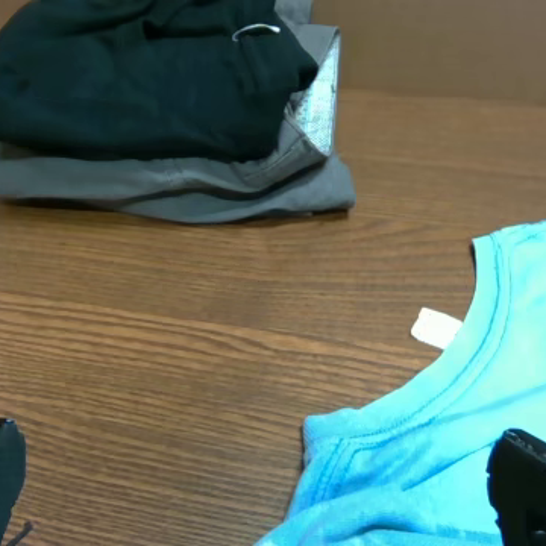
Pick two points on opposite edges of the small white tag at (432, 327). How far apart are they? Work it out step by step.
Physical span: about 2.2 cm
Endpoints: (417, 320), (454, 337)
Apparent span = sqrt((454 - 417)^2 + (337 - 320)^2) = 41 px
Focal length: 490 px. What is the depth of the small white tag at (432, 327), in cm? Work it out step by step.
Depth = focal length * physical span / apparent span = 490 * 2.2 / 41 = 26.3 cm
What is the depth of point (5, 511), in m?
0.089
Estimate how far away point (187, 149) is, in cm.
31.2
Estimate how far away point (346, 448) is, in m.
0.220
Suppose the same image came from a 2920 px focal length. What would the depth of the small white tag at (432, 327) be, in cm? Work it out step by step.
Depth = focal length * physical span / apparent span = 2920 * 2.2 / 41 = 156.7 cm
